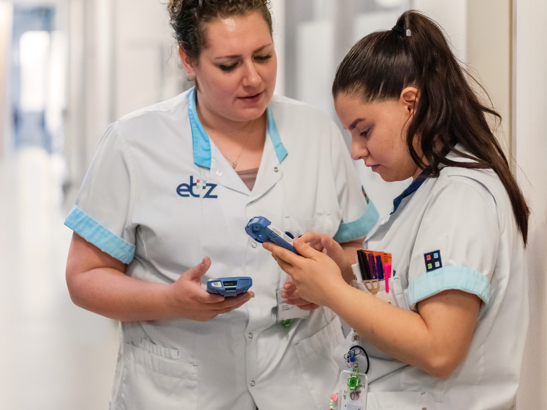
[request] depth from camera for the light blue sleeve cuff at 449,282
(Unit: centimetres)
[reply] approximately 159.2 centimetres
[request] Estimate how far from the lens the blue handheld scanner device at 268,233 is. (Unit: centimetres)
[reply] approximately 183.4 centimetres
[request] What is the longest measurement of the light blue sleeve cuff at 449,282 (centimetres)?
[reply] approximately 14.7 centimetres
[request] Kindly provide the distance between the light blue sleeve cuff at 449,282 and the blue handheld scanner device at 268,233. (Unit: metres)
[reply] approximately 0.412 metres
